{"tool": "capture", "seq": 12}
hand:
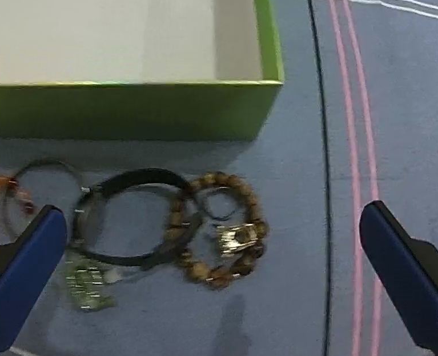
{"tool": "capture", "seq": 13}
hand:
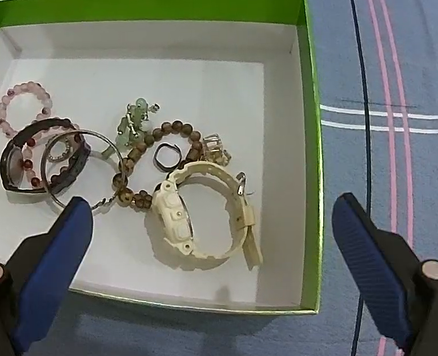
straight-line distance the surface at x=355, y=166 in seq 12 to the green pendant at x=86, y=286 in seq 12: 187 mm
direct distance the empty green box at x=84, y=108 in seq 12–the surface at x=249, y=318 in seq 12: 152 mm
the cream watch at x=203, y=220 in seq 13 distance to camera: 246 mm
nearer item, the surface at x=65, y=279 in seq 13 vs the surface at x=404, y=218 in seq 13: the surface at x=65, y=279 in seq 13
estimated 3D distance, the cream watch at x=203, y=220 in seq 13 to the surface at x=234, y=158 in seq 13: 51 mm
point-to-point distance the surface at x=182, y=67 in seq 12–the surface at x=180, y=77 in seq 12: 9 mm
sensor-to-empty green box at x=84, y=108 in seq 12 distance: 174 mm
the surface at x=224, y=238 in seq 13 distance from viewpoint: 241 mm
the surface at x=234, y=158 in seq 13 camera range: 258 mm
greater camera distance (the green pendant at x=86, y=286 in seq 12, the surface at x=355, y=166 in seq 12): the surface at x=355, y=166 in seq 12
